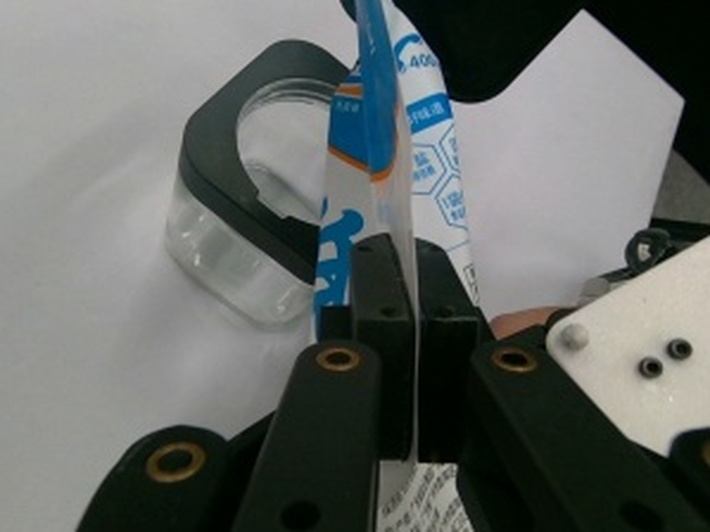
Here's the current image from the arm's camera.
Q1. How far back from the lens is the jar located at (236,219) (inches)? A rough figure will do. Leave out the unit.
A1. 6

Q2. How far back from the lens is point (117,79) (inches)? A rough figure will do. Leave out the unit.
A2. 9

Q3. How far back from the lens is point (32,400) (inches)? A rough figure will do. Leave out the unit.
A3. 7

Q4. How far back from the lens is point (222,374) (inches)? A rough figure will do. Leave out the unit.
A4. 8

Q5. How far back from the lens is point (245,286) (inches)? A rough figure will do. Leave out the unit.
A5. 8

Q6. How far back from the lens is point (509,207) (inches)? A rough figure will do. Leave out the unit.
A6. 12

